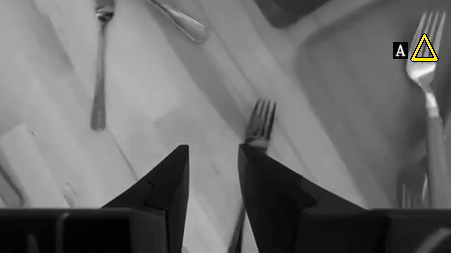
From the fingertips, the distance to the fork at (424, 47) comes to 274 millimetres.
